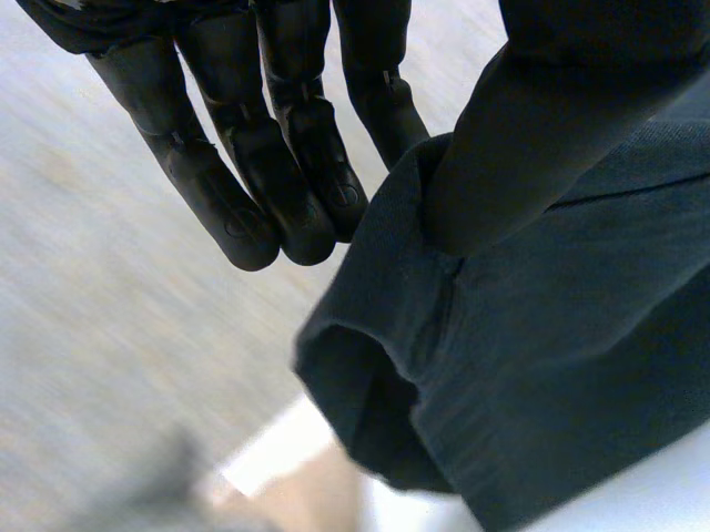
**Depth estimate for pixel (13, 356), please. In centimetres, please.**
47.6 centimetres, roughly.

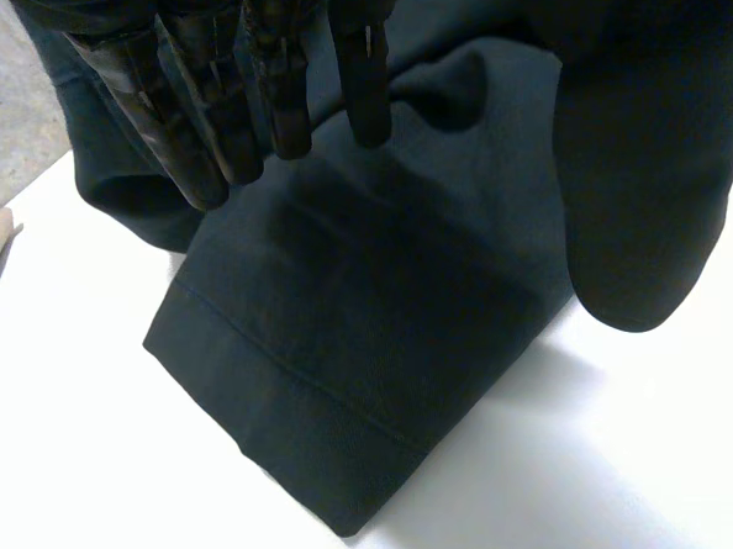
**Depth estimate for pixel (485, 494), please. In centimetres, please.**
15.7 centimetres, roughly.

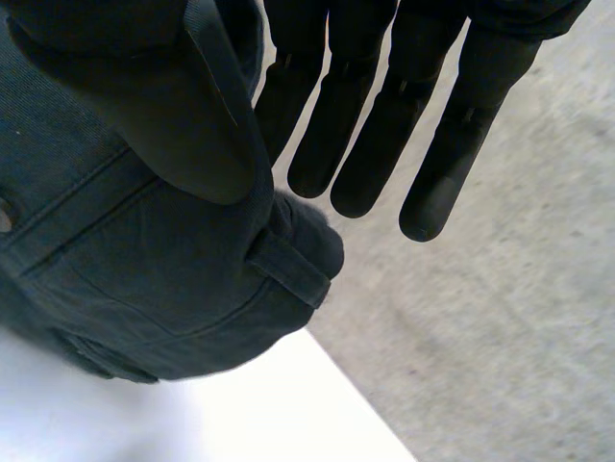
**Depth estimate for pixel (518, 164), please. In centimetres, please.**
56.0 centimetres, roughly.

